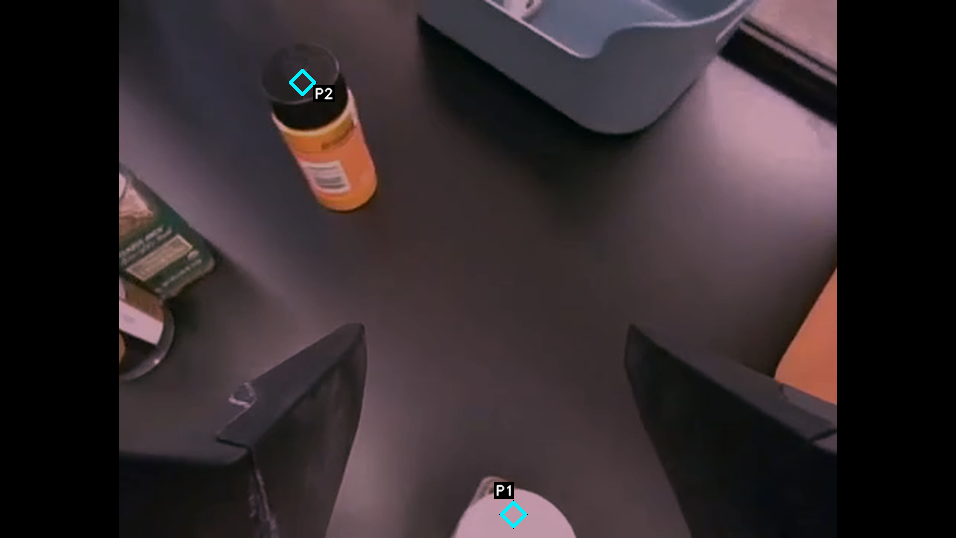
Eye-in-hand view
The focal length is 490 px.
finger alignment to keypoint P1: 0.3in to the right; 3.6in down
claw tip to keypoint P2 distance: 8.3in
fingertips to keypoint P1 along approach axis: 1.5in
